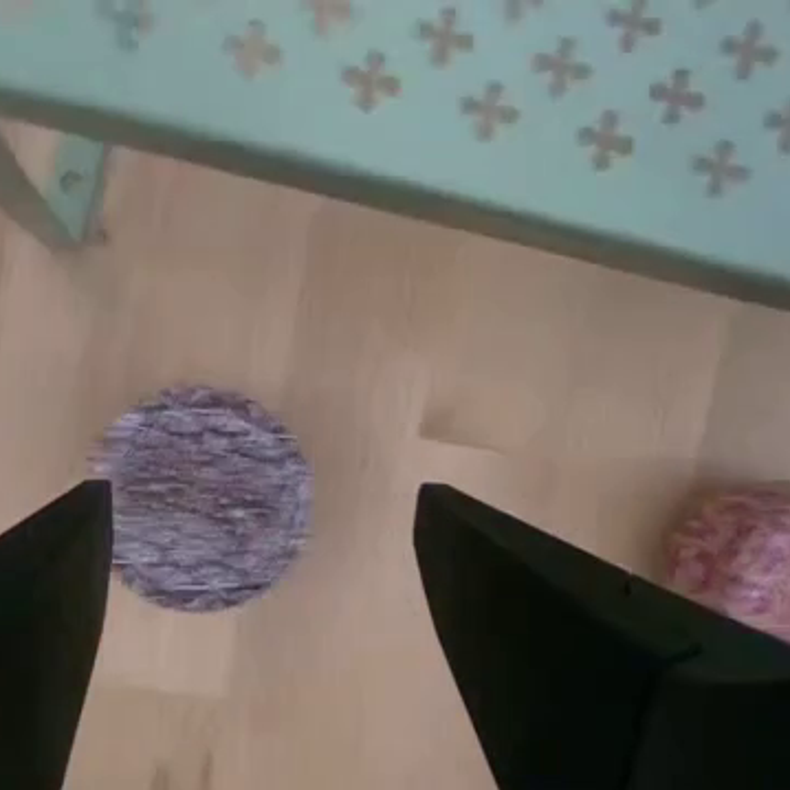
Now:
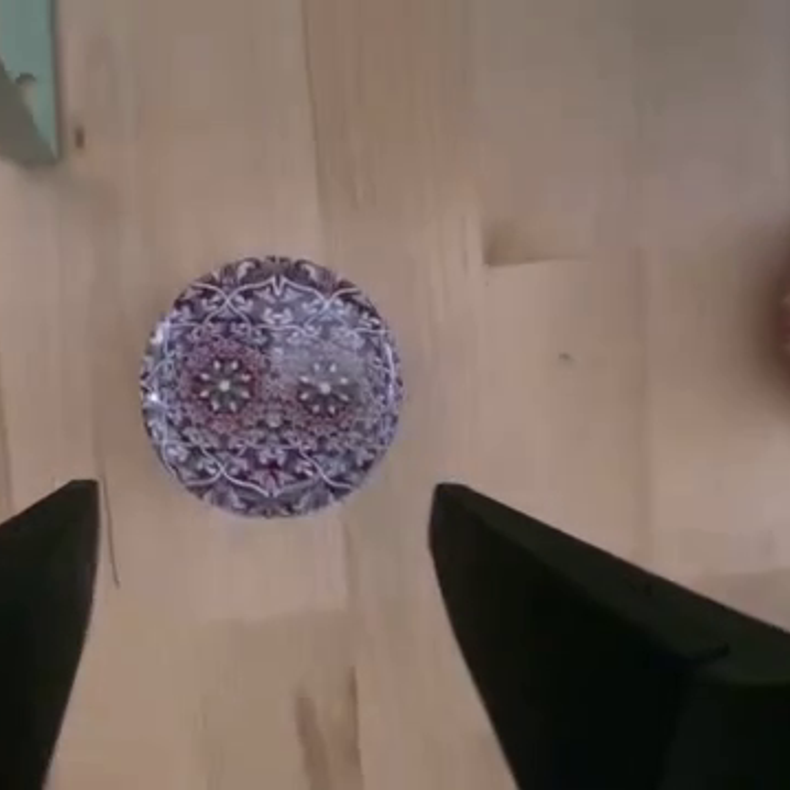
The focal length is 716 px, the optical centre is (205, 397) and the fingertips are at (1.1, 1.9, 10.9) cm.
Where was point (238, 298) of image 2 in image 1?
[187, 417]
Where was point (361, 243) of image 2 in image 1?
[317, 390]
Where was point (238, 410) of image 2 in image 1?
[160, 510]
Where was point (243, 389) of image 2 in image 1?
[170, 494]
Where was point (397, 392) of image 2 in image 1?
[299, 532]
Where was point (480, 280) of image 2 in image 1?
[411, 447]
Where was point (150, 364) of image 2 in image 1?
[98, 450]
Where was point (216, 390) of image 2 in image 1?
[147, 489]
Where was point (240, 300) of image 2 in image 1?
[188, 420]
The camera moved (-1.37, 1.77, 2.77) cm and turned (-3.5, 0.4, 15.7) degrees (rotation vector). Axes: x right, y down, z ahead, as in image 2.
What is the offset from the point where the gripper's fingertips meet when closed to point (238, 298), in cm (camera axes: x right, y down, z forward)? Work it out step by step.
In image 1: (187, 417)
Lens distortion: small
Corrected for the turn = (187, 417) rotated by (3.5, -0.4, -15.7) degrees = (182, 379)
Parallax in y = 379 - 298 = 81 px
Pixels from centre = 379 - 397 = -18 px
Depth = (focal length * move down - pixels from centre * move ahead) / parallax = (716 * 1.77 - (-18) * 2.77) / 81 = (1267.32 - (-49.86)) / 81 = 1317.18 / 81 = 16.3 cm
Right of the camera = (x - centre x) * depth / focal length = (238 - 205) * 16.3 / 716 = 0.8 cm
Down from the camera = (y - centre y) * depth / focal length = (298 - 397) * 16.3 / 716 = -2.3 cm
From the fingertips = (right, down, depth) - fingertips = (0.8, -2.3, 16.3) - (1.1, 1.9, 10.9) = (-0.3, -4.2, 5.4) cm
Would the fingertips close on that exact spot? no
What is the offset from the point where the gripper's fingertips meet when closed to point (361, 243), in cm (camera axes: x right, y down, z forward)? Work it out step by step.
In image 1: (317, 390)
Lens distortion: small
Corrected for the turn = (317, 390) rotated by (3.5, -0.4, -15.7) degrees = (300, 317)
Parallax in y = 317 - 243 = 74 px
Pixels from centre = 317 - 397 = -80 px
Depth = (focal length * move down - pixels from centre * move ahead) / parallax = (716 * 1.77 - (-80) * 2.77) / 74 = (1267.32 - (-221.6)) / 74 = 1488.92 / 74 = 20.1 cm
Right of the camera = (x - centre x) * depth / focal length = (361 - 205) * 20.1 / 716 = 4.4 cm
Down from the camera = (y - centre y) * depth / focal length = (243 - 397) * 20.1 / 716 = -4.3 cm
From the fingertips = (right, down, depth) - fingertips = (4.4, -4.3, 20.1) - (1.1, 1.9, 10.9) = (3.3, -6.2, 9.2) cm
Would the fingertips close on that exact spot? no
